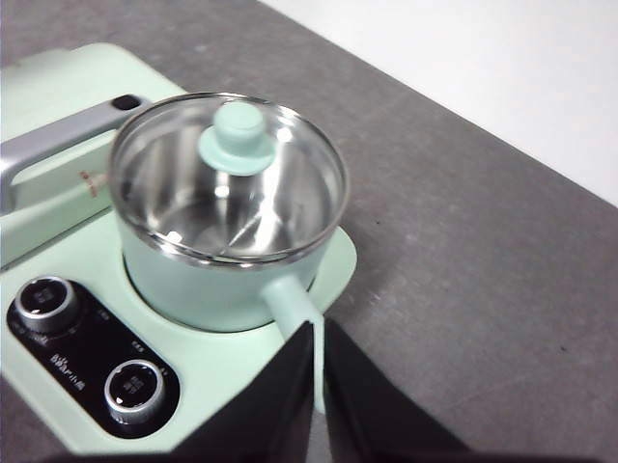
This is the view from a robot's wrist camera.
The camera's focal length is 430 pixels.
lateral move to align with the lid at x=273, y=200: left by 1.3 inches
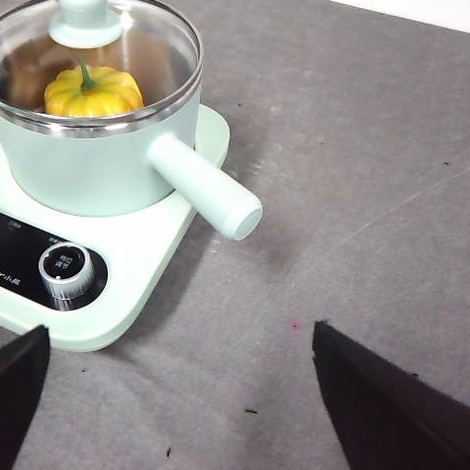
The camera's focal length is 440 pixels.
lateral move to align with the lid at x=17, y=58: left by 4.9 inches
